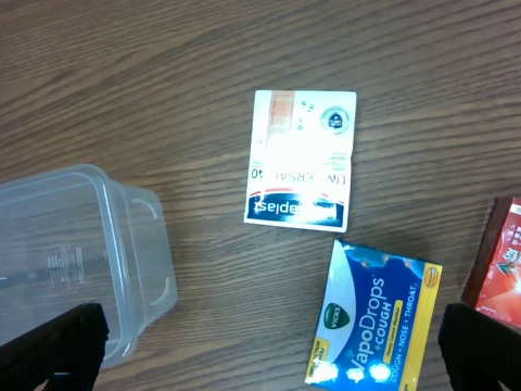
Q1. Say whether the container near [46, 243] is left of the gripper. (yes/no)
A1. Yes

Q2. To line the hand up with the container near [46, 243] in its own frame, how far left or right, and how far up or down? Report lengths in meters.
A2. 0.223m to the left / 0.118m down

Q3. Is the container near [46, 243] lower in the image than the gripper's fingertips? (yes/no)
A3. No

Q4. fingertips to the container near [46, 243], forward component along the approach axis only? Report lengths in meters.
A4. About 0.223m

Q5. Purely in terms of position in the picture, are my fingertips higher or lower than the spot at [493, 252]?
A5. Lower

